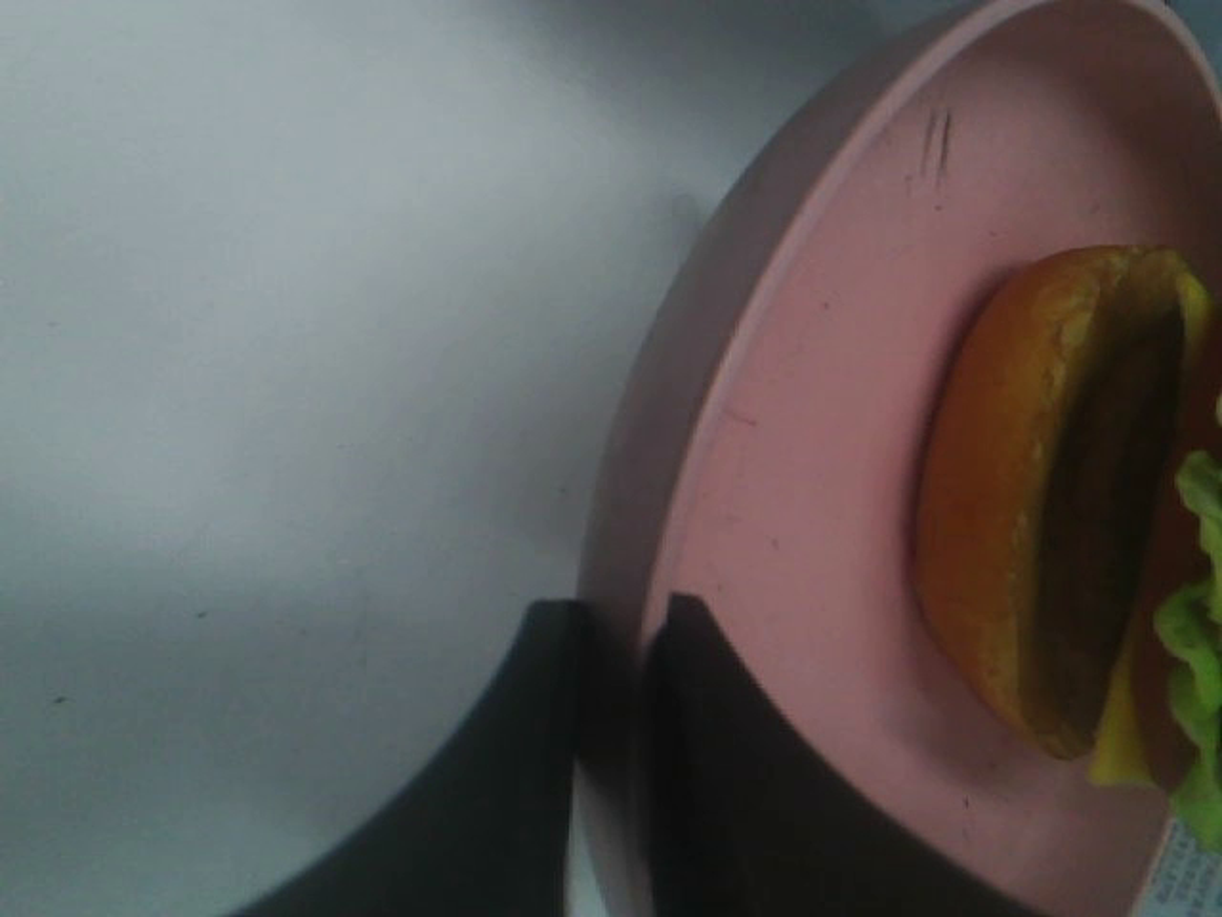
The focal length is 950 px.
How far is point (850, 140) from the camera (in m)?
0.105
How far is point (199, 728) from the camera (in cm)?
23.5
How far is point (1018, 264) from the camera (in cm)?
17.3
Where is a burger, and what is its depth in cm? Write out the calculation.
Location: (1049, 499)
Endpoints: (1067, 251), (1067, 757)
Apparent size = 757 − 251 = 506 px
Real size ≈ 8.3 cm
Depth = focal length × real size ÷ apparent size = 950 × 8.3 ÷ 506 = 15.6 cm
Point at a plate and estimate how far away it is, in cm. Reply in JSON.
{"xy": [823, 478], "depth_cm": 15.4}
